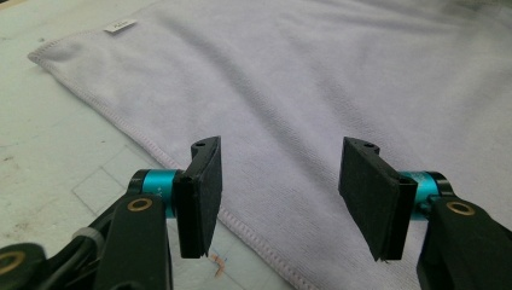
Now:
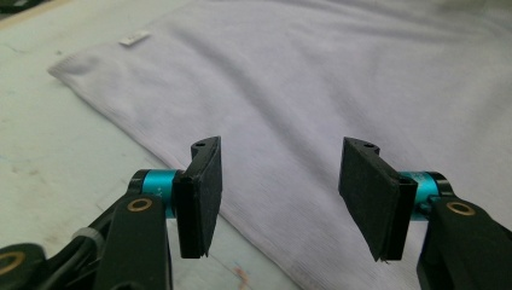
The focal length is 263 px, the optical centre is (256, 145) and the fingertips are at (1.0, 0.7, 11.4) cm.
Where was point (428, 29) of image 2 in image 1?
[418, 20]
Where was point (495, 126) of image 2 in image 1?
[483, 115]
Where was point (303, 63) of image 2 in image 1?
[291, 52]
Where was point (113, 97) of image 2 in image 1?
[96, 83]
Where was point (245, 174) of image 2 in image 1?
[227, 161]
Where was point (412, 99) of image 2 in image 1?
[400, 88]
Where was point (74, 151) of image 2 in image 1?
[51, 137]
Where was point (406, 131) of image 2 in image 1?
[393, 118]
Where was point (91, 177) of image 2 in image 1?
[68, 163]
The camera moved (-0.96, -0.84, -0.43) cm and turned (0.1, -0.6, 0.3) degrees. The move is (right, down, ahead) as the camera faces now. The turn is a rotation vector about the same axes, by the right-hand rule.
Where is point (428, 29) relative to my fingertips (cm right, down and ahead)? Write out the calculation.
In image 1: (418, 20)
Lens distortion: small
Corrected for the turn = (418, 20) rotated by (-0.1, 0.6, -0.3) degrees = (421, 19)
Parallax in y = 19 - 29 = -10 px
Pixels from centre = 19 - 145 = -126 px
Depth = (focal length * move down - pixels from centre * move ahead) / parallax = (263 * (-0.84) - (-126) * (-0.43)) / (-10) = (-220.92 - 54.18) / (-10) = -275.1 / (-10) = 27.5 cm
Right of the camera ~ 18.2 cm
Down from the camera ~ -12.2 cm
Offset = (right, down, depth) - fingertips = (18.2, -12.2, 27.5) - (1.0, 0.7, 11.4) = (17.2, -12.9, 16.1) cm
Would closing now pinch that exact spot? no
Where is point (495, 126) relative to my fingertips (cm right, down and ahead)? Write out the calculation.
In image 1: (483, 115)
Lens distortion: small
Corrected for the turn = (483, 115) rotated by (-0.1, 0.6, -0.3) degrees = (488, 114)
Parallax in y = 114 - 126 = -12 px
Pixels from centre = 114 - 145 = -31 px
Depth = (focal length * move down - pixels from centre * move ahead) / parallax = (263 * (-0.84) - (-31) * (-0.43)) / (-12) = (-220.92 - 13.33) / (-12) = -234.25 / (-12) = 19.5 cm
Right of the camera ~ 18.0 cm
Down from the camera ~ -1.4 cm
Offset = (right, down, depth) - fingertips = (18.0, -1.4, 19.5) - (1.0, 0.7, 11.4) = (17.0, -2.1, 8.1) cm
Would closing now pinch that exact spot? no
